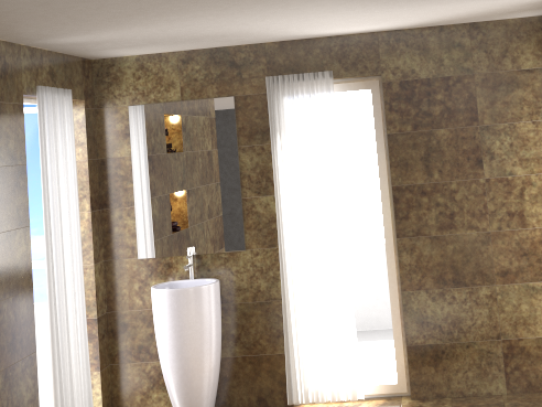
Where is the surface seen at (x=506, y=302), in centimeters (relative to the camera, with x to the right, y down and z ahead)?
(158, 65, 651)

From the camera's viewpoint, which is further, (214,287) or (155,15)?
(214,287)

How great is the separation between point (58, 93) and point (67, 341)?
5.03 feet

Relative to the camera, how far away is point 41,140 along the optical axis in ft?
19.2

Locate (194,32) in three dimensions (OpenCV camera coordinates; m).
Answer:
(-0.47, -1.04, 5.78)

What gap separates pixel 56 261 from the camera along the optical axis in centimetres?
601

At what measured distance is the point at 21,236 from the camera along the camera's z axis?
5645 millimetres

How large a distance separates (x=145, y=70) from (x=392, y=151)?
1.85 m

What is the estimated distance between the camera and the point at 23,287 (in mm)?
5656

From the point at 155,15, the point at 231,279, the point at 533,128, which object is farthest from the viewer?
the point at 231,279

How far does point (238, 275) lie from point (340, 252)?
741mm

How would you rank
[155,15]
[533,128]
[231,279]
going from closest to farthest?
[155,15] < [533,128] < [231,279]

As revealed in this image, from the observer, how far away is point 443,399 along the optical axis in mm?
6594

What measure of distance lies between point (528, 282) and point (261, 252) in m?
1.82

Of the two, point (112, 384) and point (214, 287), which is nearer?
point (214, 287)

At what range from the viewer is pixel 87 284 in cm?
678

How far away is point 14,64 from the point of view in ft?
18.4

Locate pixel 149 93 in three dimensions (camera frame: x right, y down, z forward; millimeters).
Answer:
(-869, -789, 6826)

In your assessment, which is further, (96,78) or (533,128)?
(96,78)

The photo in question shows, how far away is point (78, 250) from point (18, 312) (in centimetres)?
87

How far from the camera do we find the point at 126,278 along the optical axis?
6.94m

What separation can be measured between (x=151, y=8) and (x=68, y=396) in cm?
261

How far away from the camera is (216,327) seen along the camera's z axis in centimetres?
656
